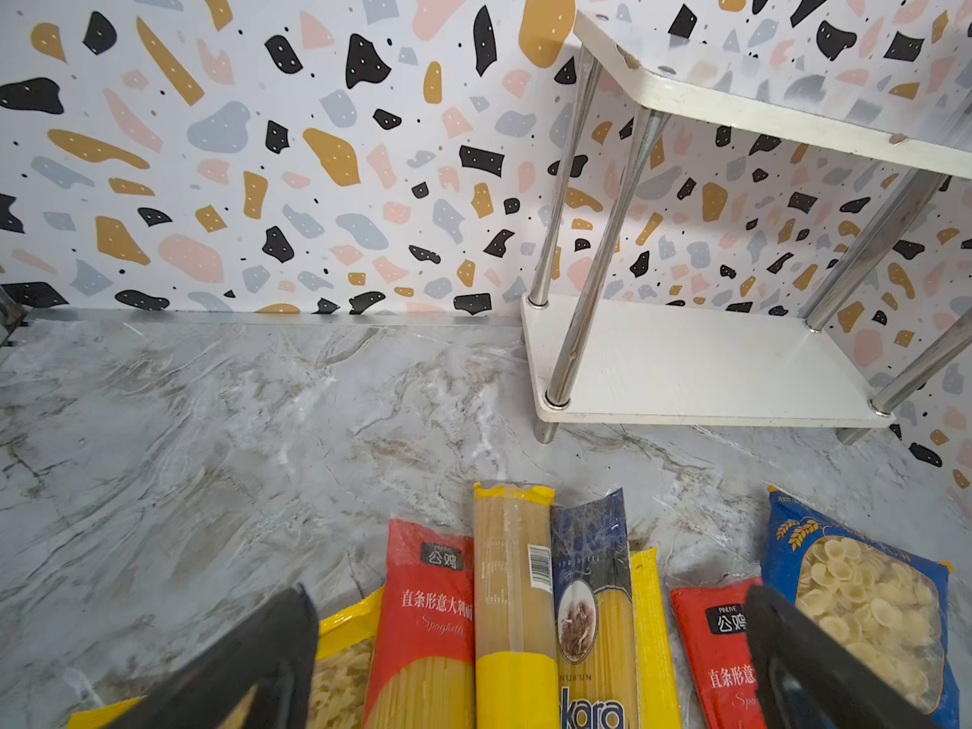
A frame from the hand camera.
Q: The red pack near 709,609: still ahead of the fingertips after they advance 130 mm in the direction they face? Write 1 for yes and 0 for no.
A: 1
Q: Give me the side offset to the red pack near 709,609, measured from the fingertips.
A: I'd say 6.0 in right.
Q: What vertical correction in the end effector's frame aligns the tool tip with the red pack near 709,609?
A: The gripper should go 9.5 in down.
